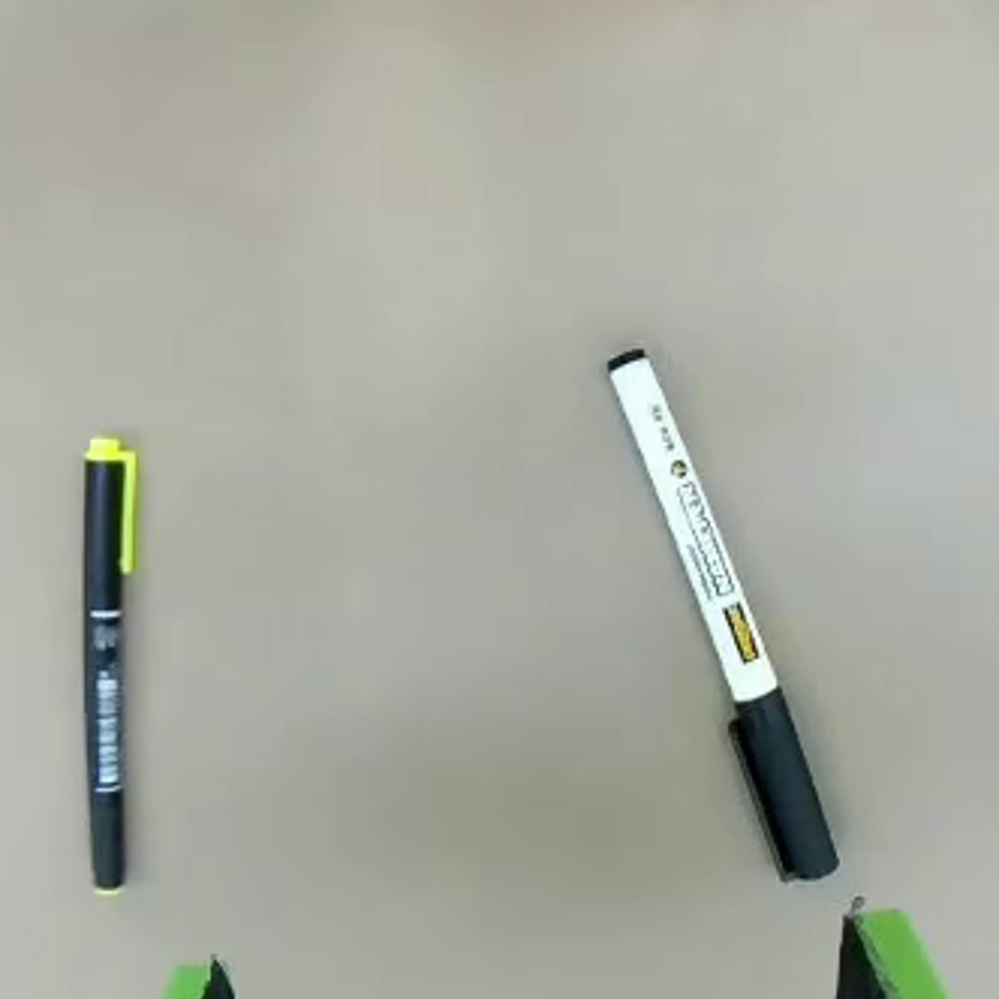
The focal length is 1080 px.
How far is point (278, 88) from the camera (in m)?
0.263
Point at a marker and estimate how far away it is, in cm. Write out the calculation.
Position in the image: (765, 729)
Opposite edges: (635, 353), (813, 878)
Span in the image = sqrt((813 - 635)**2 + (878 - 353)**2) = 554 px
Real span ~ 14.3 cm
Distance = focal length * real span / span in the image = 1080 * 14.3 / 554 = 27.9 cm
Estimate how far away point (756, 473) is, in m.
0.264
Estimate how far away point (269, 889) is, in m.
0.313
